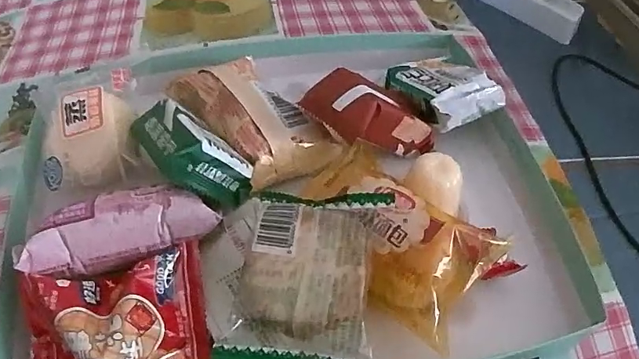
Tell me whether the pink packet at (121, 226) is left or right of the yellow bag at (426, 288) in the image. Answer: Left
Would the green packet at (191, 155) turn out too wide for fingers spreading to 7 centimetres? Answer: No
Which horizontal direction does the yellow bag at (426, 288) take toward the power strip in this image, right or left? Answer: Right
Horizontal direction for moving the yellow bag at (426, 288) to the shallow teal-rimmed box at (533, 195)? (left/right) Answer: Right
